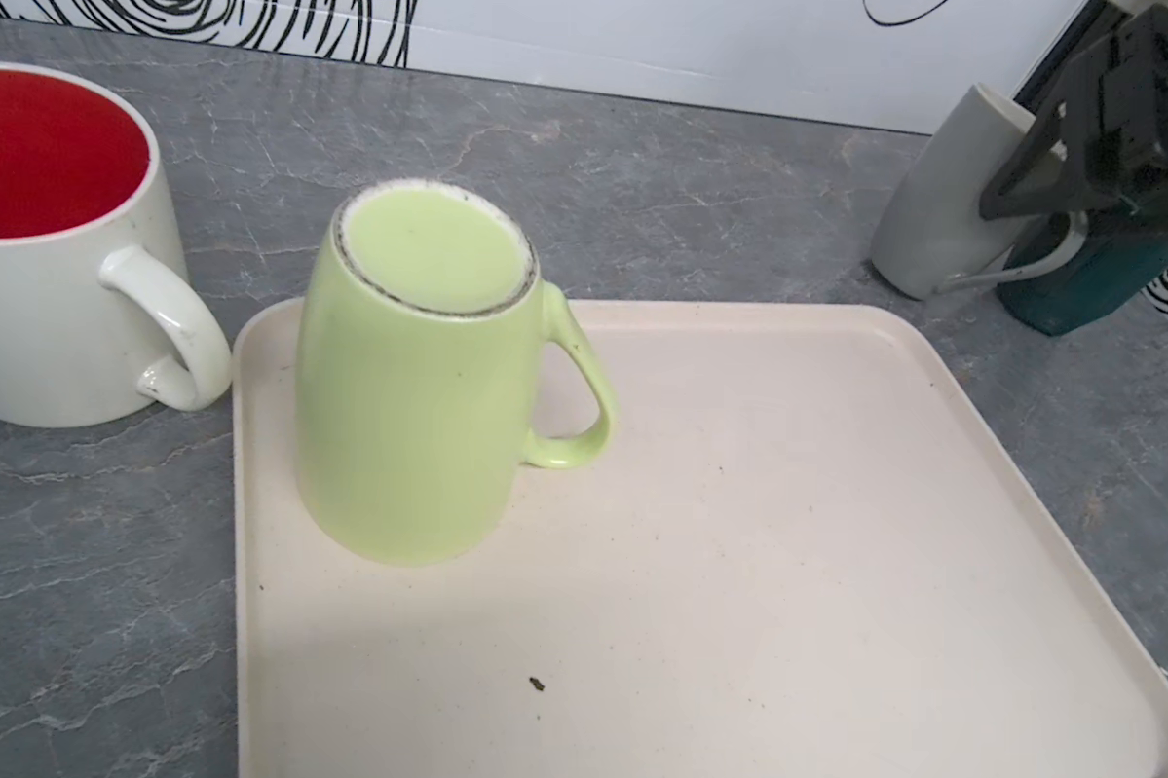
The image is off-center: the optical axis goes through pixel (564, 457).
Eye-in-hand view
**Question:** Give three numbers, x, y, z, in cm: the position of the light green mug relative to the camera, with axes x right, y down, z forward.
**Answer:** -4.3, -1.7, 18.7

